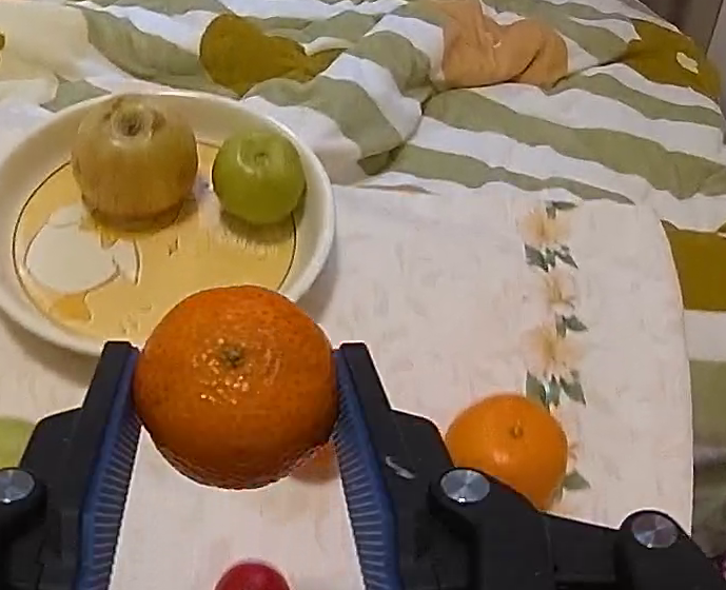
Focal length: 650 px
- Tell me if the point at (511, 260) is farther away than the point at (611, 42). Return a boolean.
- False
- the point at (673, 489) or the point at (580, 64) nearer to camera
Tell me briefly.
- Pretty sure it's the point at (673, 489).
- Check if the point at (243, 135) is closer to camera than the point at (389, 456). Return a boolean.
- False
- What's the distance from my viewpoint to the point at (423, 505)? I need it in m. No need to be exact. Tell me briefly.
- It's roughly 0.08 m from the lens.
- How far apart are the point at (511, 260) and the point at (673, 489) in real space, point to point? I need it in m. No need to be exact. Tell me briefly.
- Roughly 0.17 m.
